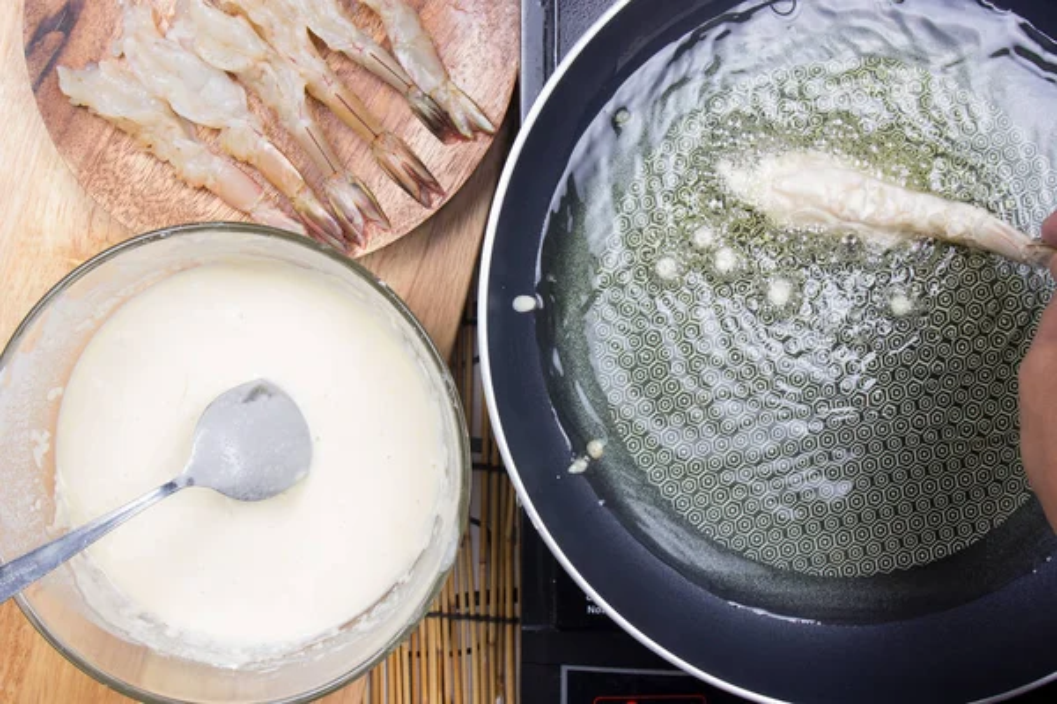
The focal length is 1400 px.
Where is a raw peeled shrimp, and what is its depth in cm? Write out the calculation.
Position in the image: (166, 138)
Edge pixels: (59, 67), (302, 233)
Span in the image = sqrt((302 - 59)^2 + (233 - 67)^2) = 294 px
Real span ≈ 11.4 cm
Distance = focal length * real span / span in the image = 1400 * 11.4 / 294 = 54.3 cm
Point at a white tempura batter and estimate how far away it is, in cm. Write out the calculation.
Position in the image: (289, 530)
Edge pixels: (134, 298), (367, 608)
Span in the image = sqrt((367 - 134)^2 + (608 - 298)^2) = 388 px
Real span ≈ 13.6 cm
Distance = focal length * real span / span in the image = 1400 * 13.6 / 388 = 49.1 cm
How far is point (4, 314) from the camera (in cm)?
54.3
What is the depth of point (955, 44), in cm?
48.9
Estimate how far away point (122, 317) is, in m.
0.493
